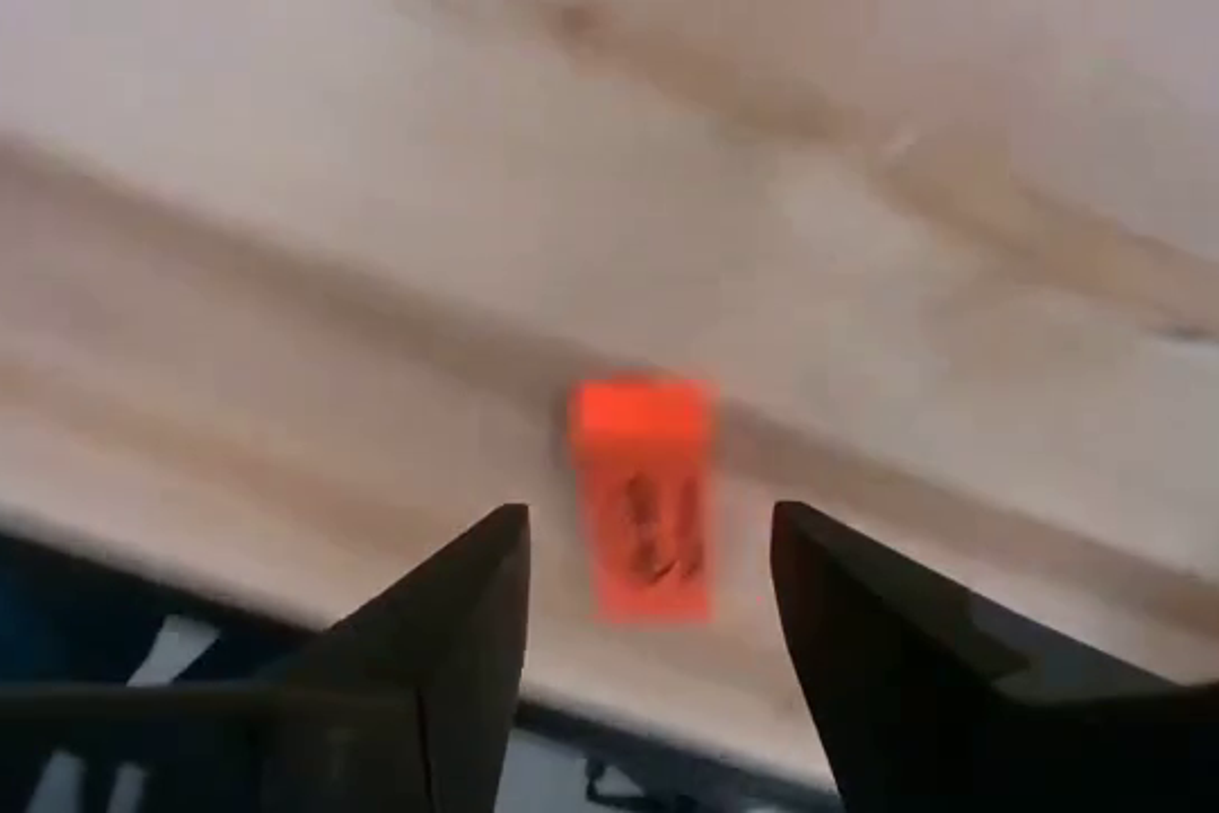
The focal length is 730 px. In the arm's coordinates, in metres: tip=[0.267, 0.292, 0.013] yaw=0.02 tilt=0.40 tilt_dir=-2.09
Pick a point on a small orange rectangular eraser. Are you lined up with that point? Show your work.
Small orange rectangular eraser: pixel (637, 416)
Where the gripper would land: (676, 442)
Offset right in the image ~ -0.007 m
Offset up in the image ~ 0.003 m
Image right, in the arm's axes = (cos(yaw), sin(yaw)) = (cos(0.02), sin(0.02)) = (1.000, 0.020)
Image up, in the arm's axes = (-sin(yaw), cos(yaw)) = (-0.020, 1.000)
Move = offset right * image right + offset up * image up = -0.007 * (1.000, 0.020) + 0.003 * (-0.020, 1.000) = (-0.007, 0.003) m
Target = tip + move = (0.267, 0.292) + (-0.007, 0.003) = (0.260, 0.295) m
Length of the move = sqrt((-0.007)**2 + 0.003**2) = 0.008 m
Lined up (within 0.02 m)? 0.008 < 0.02, so yes
